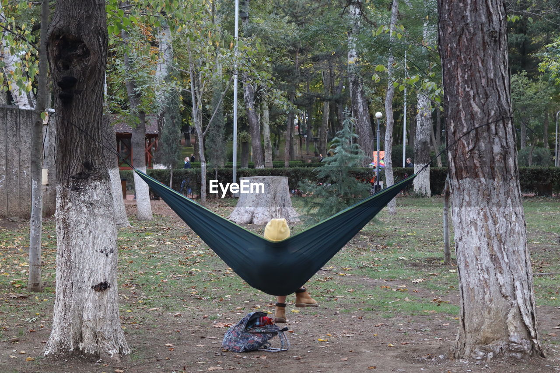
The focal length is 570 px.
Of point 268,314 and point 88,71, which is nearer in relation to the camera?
point 88,71

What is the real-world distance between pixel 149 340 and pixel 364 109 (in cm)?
2033

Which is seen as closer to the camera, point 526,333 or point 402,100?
point 526,333

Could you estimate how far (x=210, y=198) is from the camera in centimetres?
2131

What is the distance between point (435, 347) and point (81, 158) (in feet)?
10.5

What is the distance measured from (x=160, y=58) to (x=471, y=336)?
39.4ft

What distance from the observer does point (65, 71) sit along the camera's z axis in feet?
14.4

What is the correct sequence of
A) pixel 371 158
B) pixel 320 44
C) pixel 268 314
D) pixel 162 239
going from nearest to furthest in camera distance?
pixel 268 314, pixel 162 239, pixel 371 158, pixel 320 44

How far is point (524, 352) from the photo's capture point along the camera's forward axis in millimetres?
3928

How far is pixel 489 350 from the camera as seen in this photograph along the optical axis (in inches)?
157

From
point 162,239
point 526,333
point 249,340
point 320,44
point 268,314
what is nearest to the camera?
point 526,333

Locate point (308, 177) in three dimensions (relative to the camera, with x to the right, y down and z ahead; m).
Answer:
(1.10, -0.35, 21.78)

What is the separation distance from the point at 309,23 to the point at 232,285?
74.7 feet

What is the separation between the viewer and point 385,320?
579 centimetres

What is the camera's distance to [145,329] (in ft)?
17.7

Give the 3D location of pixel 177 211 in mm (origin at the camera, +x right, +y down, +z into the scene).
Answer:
(-874, 212, 4836)

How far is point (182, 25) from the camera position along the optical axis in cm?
792

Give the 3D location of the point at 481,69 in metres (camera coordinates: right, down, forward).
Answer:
(1.45, -0.85, 4.11)

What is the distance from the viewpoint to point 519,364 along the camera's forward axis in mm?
3873

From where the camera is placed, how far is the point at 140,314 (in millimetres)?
5953

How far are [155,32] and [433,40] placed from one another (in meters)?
7.98

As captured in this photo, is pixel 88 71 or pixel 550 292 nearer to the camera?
pixel 88 71

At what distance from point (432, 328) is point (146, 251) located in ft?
18.4
